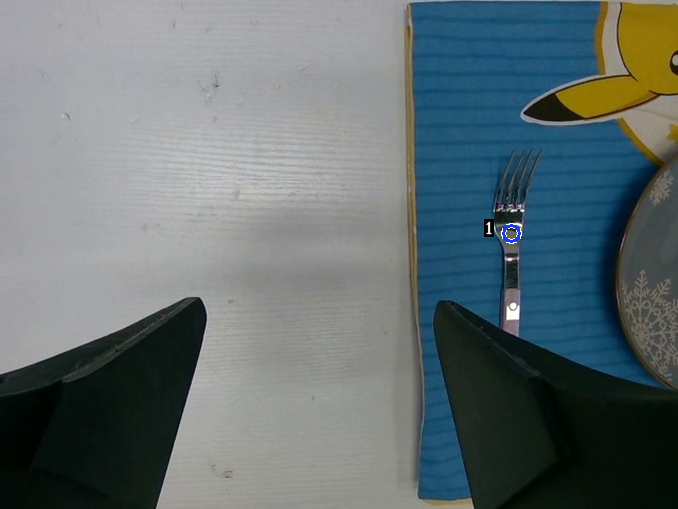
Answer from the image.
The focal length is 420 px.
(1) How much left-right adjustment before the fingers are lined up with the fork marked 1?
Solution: Around 13.2 cm right.
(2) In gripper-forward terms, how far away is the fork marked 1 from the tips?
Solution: 12.4 cm more.
